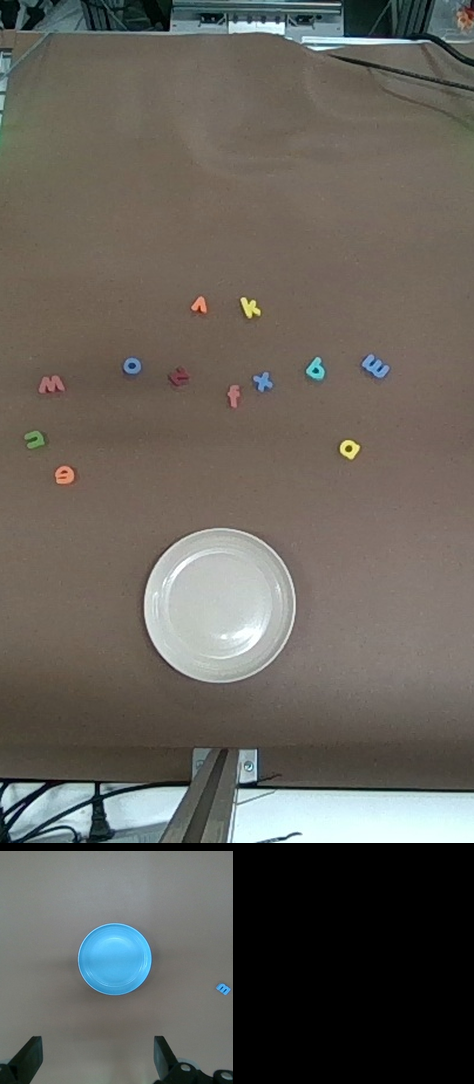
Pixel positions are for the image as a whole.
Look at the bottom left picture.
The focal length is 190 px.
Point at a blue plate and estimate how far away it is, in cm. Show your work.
Location: (114, 959)
Opposite edges: (78, 959), (151, 959)
Apparent size = 151 - 78 = 73 px
Physical size ~ 19.6 cm
Distance = focal length * physical size / apparent size = 190 * 19.6 / 73 = 51.0 cm
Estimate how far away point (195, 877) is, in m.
0.482
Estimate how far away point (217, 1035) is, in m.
0.594
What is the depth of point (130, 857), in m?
0.469
